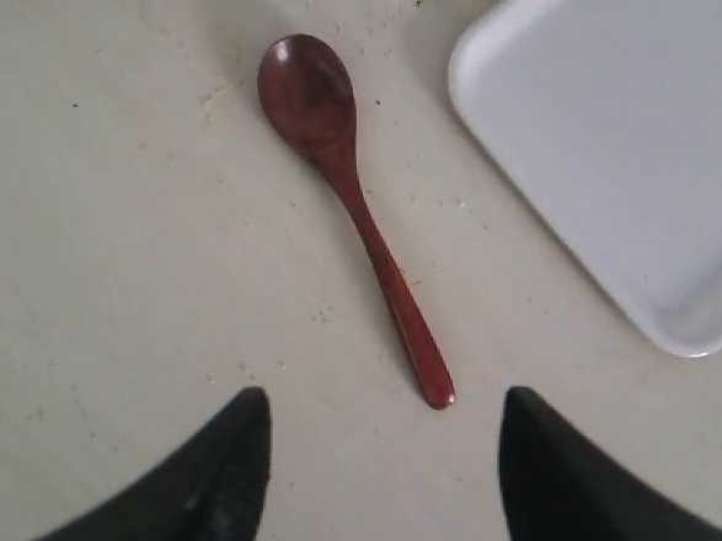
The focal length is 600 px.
Distance, please: fingertips to the wooden spoon. I need it in centimeters. A rough figure will do.
19
So is the white tray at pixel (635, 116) left of the fingers, or right of them?
right
If the gripper moves 10 centimeters in the direction it points, is it still short of the white tray, or not?
yes
Q: Based on the wrist camera image, which vertical direction must the end effector shift to point directly at the white tray?
up
